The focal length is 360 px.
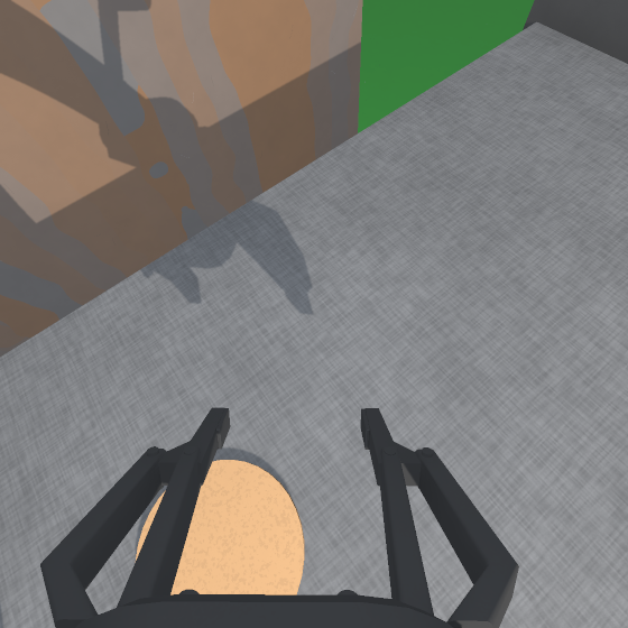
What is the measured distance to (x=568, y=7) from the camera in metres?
0.358

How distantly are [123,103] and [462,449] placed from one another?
0.558 m

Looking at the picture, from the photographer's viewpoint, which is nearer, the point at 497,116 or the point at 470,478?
the point at 470,478

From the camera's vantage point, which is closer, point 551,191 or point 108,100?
point 551,191

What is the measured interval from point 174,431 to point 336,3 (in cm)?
65.7

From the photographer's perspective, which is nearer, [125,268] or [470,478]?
[470,478]

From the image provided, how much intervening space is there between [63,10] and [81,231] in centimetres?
28.4

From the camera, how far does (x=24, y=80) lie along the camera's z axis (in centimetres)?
39.4

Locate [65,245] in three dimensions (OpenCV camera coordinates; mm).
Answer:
(-391, -109, 560)

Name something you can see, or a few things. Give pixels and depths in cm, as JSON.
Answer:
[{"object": "coaster", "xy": [240, 535], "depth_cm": 20.2}]

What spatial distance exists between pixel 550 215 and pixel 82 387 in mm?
373

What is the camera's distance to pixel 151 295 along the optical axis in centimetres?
27.8

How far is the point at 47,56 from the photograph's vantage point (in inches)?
15.44

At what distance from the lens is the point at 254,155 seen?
2.175ft

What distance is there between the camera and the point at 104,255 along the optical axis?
0.617m

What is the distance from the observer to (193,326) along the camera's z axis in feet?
0.866

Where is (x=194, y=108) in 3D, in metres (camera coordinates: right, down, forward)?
(-0.179, -0.308, 0.532)

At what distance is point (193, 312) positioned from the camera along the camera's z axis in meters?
0.269
